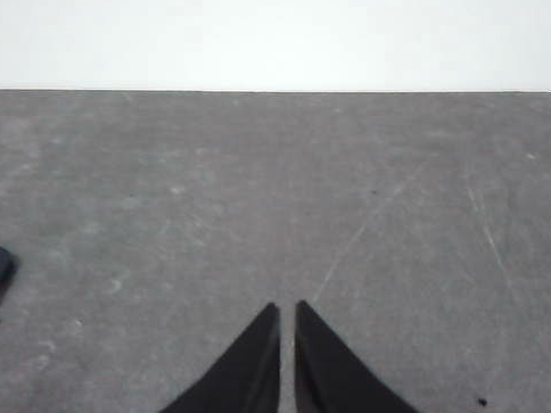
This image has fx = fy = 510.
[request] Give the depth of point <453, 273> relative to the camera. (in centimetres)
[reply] 39.5cm
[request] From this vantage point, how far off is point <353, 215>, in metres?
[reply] 0.461m
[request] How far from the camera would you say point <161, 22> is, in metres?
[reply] 0.685m
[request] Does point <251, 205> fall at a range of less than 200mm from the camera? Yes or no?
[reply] No
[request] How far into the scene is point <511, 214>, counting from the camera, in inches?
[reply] 18.6in
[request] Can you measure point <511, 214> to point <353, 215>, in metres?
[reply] 0.148m
